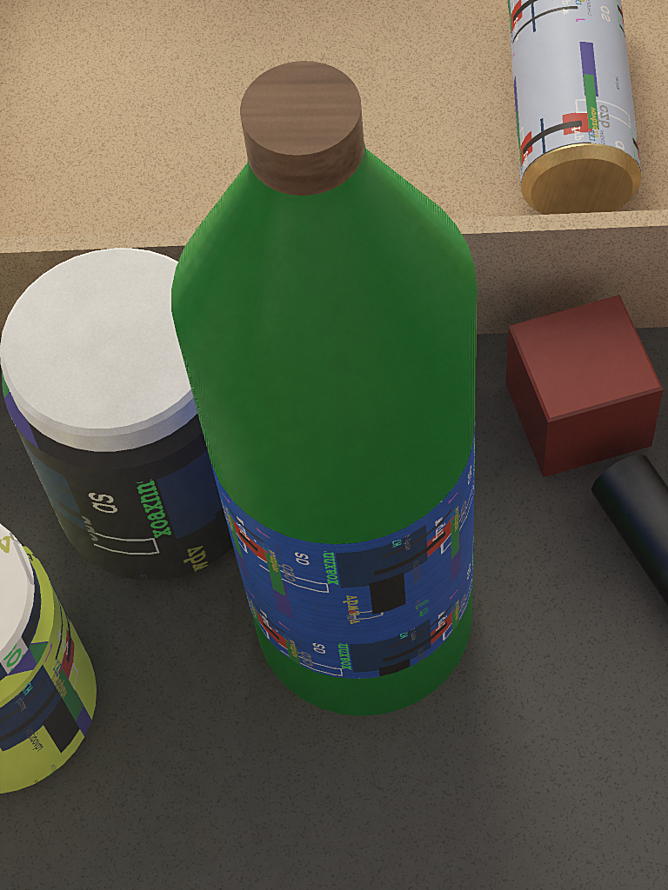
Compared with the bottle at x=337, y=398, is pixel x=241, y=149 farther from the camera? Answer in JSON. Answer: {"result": true}
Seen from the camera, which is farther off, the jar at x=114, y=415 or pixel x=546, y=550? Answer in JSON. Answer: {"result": "pixel x=546, y=550"}
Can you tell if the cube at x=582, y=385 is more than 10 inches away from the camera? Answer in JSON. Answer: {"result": true}
